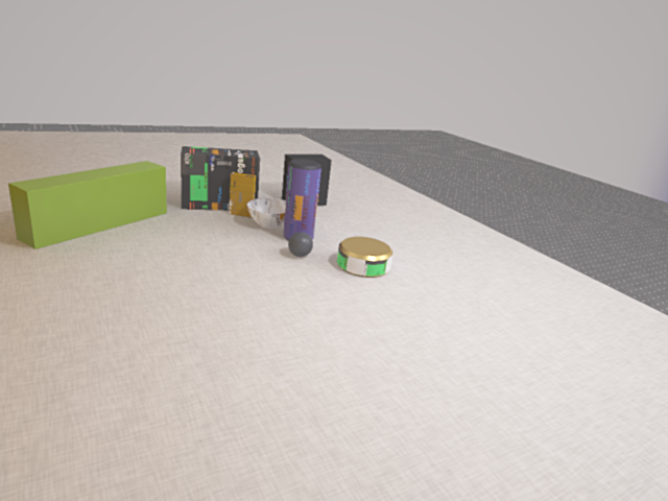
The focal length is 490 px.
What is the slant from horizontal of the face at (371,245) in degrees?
0 degrees

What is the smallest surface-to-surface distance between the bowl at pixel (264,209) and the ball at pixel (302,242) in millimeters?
74 mm

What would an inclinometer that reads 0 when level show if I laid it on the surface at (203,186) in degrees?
90 degrees

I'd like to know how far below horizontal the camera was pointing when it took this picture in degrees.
23 degrees

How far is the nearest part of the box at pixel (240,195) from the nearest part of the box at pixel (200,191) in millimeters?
11 mm

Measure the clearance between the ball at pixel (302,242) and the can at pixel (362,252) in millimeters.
40 mm

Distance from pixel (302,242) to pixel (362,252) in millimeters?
95 mm

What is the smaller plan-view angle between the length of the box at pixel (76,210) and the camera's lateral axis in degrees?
57 degrees

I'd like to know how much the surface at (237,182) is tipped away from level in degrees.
90 degrees

